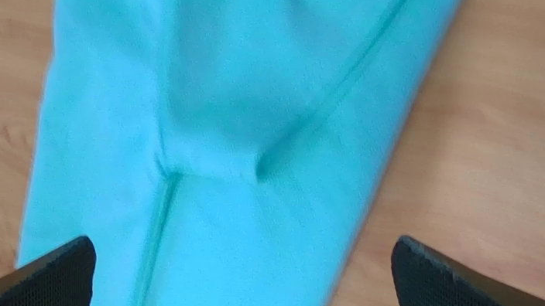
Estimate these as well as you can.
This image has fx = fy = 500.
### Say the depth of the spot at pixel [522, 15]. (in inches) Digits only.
9.7

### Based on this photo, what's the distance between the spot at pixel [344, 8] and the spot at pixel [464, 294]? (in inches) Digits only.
7.8

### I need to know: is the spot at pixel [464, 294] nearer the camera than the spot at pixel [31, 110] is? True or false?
True

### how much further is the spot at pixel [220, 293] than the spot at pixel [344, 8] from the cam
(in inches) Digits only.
1.9

